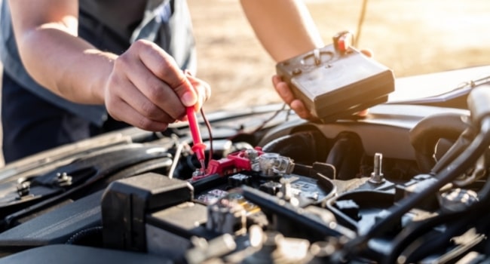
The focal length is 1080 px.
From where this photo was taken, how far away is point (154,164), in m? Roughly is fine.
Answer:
Approximately 1.34 m.
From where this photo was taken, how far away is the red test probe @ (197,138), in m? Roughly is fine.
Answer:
Approximately 1.20 m.
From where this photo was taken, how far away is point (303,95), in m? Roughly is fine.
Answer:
Approximately 1.31 m.
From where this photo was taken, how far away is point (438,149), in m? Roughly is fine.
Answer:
Approximately 1.14 m.
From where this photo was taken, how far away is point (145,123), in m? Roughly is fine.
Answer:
Approximately 1.21 m.
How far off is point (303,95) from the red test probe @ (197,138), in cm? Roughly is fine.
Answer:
Approximately 17 cm.
